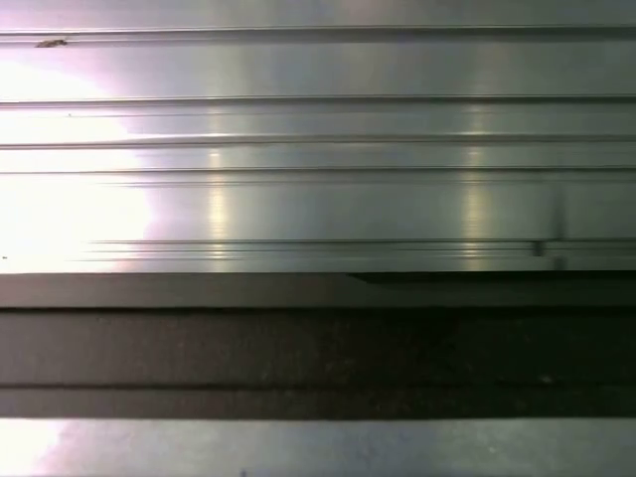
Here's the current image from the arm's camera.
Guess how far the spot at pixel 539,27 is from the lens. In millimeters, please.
It's roughly 221 millimeters from the lens.
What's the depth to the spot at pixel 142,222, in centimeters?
Somewhere near 23.9 centimeters.
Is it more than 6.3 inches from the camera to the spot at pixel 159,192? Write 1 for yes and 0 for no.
1
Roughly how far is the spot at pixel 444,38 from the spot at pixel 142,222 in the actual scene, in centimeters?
Just about 20.7 centimeters.
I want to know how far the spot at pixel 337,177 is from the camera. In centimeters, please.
Roughly 23.0 centimeters from the viewpoint.
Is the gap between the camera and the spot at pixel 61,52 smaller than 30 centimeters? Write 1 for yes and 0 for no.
1
